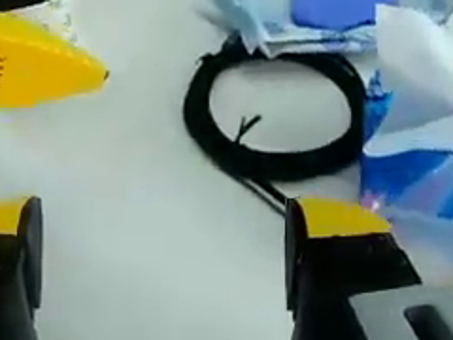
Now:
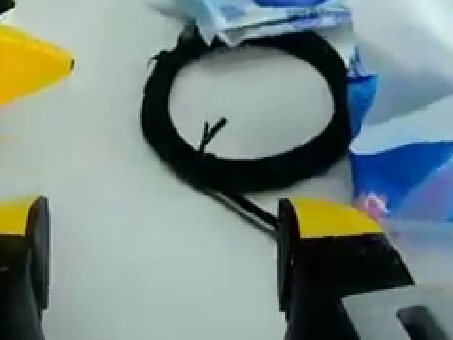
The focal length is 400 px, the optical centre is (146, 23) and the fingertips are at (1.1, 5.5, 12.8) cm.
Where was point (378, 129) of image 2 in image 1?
[388, 137]
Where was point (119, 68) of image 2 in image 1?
[163, 67]
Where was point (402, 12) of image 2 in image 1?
[419, 44]
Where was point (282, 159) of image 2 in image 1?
[306, 155]
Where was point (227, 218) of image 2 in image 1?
[254, 203]
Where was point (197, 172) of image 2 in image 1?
[231, 160]
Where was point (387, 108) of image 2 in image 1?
[397, 121]
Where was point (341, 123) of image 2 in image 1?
[356, 132]
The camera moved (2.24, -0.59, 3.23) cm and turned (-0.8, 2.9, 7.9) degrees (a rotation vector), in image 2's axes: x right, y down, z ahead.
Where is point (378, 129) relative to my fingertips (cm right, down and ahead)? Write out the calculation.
Match in image 1: (388, 137)
Lens distortion: large, but it has little effect on this depth
With the camera's turn undone = (388, 137) rotated by (0.8, -2.9, -7.9) degrees = (373, 96)
Shift in y = 96 - 129 = -33 px
Pixels from centre = 96 - 23 = 73 px
Depth = (focal length · move down - pixels from centre · move ahead) / shift = (400 · (-0.59) - 73 · 3.23) / (-33) = (-236 - 235.79) / (-33) = -471.79 / (-33) = 14.3 cm
Right of the camera ≈ 9.7 cm
Down from the camera ≈ 4.4 cm
Offset = (right, down, depth) - fingertips = (9.7, 4.4, 14.3) - (1.1, 5.5, 12.8) = (8.6, -1.1, 1.5) cm
Between the fingers? no
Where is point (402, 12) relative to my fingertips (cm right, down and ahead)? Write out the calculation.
Match in image 1: (419, 44)
Lens distortion: too large to triangulate
Depth by eye ≈ 14.6 cm
Right of the camera ≈ 10.9 cm
Down from the camera ≈ -0.5 cm
Offset = (right, down, depth) - fingertips = (10.9, -0.5, 14.6) - (1.1, 5.5, 12.8) = (9.8, -6.0, 1.8) cm
Between the fingers? no
